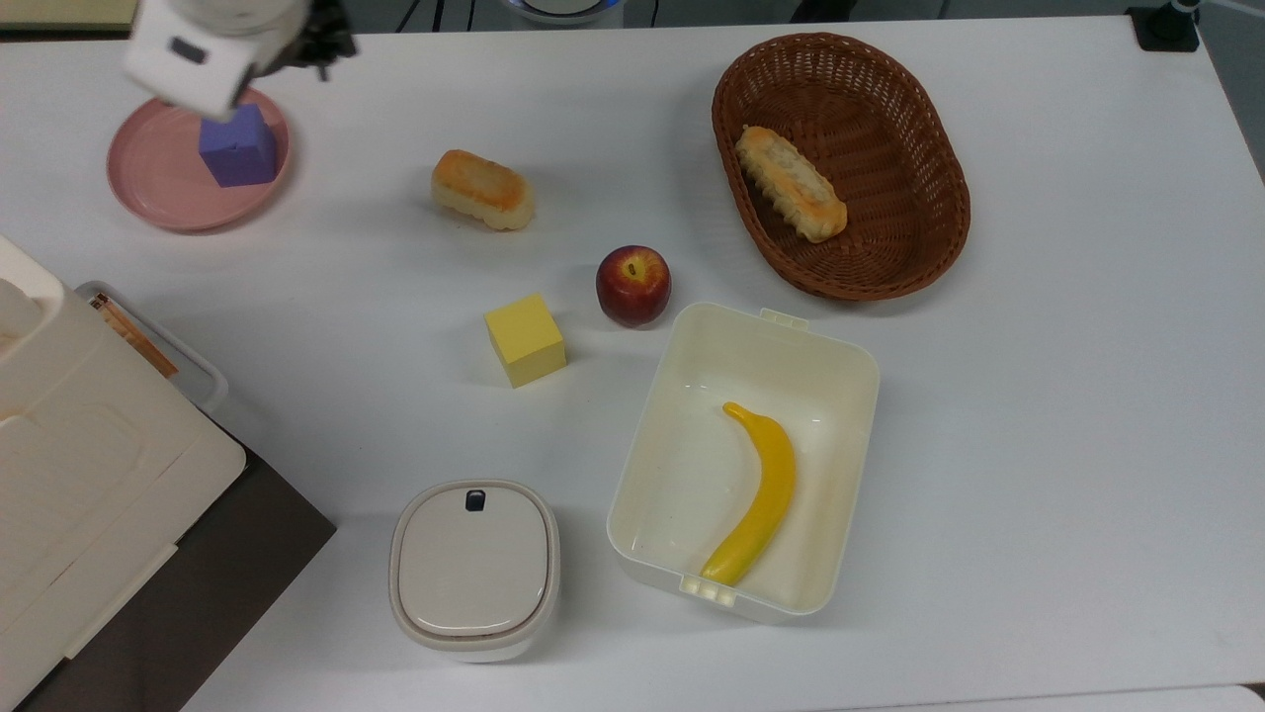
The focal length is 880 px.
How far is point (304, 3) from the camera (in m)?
0.56
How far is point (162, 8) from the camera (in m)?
0.52
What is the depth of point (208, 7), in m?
0.50
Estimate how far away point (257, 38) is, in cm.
53.3
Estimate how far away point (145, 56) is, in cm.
52.4
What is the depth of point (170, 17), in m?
0.52
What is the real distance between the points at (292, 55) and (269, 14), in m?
0.10
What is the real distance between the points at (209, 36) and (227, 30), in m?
0.01
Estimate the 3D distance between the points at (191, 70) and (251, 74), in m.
0.04
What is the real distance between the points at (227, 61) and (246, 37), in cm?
1.9
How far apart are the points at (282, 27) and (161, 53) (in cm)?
7.1
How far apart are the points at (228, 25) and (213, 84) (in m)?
0.04
